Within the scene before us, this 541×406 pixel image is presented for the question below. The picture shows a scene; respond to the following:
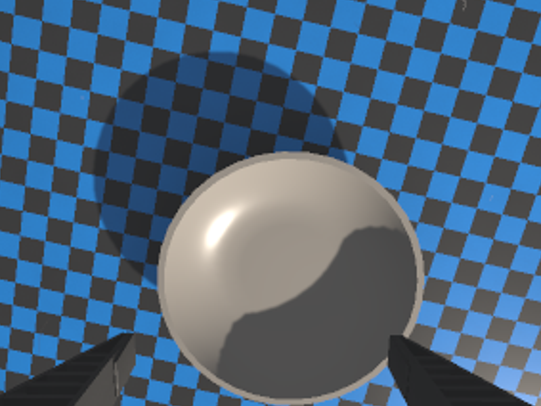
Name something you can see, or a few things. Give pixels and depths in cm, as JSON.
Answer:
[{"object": "bowl", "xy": [289, 278], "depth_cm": 22.4}]

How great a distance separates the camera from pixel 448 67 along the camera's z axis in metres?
0.210

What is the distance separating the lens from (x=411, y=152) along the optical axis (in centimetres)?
21.7

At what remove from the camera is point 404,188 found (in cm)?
21.9

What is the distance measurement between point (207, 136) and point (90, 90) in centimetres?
5.7

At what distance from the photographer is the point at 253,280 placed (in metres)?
0.224

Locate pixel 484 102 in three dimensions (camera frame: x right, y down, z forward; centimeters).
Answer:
(9.6, -4.5, 21.2)

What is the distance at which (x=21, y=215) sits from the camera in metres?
0.225

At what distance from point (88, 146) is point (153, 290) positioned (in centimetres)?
7.6

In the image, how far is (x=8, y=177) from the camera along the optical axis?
22.2 centimetres

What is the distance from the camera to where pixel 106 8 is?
0.209 meters

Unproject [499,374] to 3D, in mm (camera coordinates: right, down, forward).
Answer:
(118, 89, 234)

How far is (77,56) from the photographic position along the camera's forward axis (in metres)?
0.213
